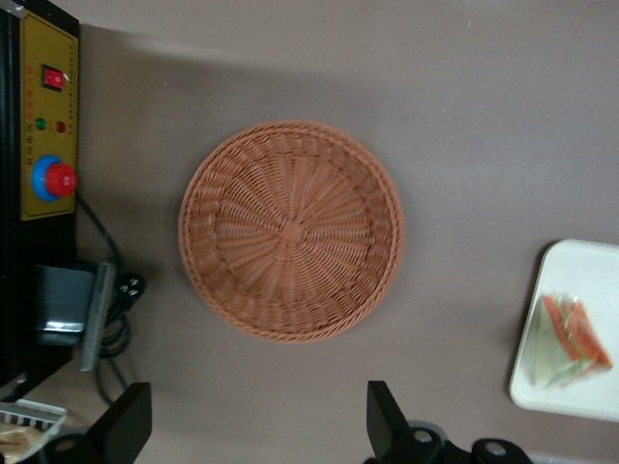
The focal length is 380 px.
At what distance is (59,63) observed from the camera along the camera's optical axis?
1.504 ft

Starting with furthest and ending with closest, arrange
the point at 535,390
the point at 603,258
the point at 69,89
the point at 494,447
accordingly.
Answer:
the point at 535,390
the point at 603,258
the point at 69,89
the point at 494,447

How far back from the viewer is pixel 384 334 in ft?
1.85

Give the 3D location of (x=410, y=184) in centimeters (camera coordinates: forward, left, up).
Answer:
(52.5, -13.8, 7.4)

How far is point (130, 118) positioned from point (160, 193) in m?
0.11

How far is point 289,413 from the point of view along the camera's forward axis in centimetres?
58.8

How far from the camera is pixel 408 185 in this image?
1.723 ft

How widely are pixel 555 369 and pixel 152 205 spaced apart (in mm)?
616

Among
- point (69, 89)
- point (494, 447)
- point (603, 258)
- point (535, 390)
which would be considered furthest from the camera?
point (535, 390)

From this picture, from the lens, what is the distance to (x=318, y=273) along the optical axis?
53.2cm

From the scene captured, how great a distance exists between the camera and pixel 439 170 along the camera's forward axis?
1.711 feet

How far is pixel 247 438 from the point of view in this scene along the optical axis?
59.7 centimetres

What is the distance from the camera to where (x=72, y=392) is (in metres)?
0.59

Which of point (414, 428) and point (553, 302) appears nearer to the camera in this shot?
point (414, 428)

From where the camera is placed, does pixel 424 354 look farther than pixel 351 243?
Yes

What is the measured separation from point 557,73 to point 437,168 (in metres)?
0.20

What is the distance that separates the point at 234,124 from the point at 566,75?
17.76 inches

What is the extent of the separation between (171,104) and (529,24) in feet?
1.60

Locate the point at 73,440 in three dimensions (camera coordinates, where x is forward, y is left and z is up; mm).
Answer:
(100, 64, -55)

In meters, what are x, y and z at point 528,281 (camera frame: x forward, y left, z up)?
(0.549, -0.318, -0.066)

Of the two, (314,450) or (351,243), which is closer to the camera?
(351,243)

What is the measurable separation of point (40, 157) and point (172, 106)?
0.561 feet

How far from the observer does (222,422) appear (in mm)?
593
